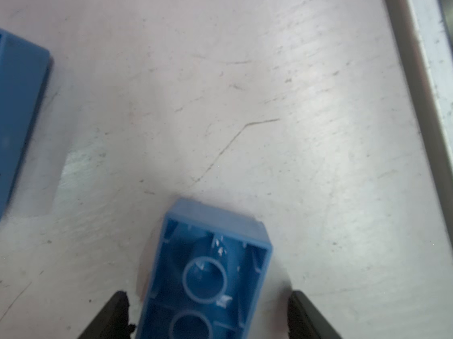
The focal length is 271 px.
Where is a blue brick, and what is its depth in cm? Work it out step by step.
Pixel: (208, 319)
Edges: (144, 296), (250, 322)
Span in pixels = √((250 − 144)² + (322 − 296)²) = 109 px
Physical span ≈ 3.2 cm
Depth = focal length × physical span / span in pixels = 271 × 3.2 / 109 = 8.0 cm
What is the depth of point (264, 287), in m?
0.099
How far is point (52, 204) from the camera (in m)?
0.104
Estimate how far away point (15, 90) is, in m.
0.087
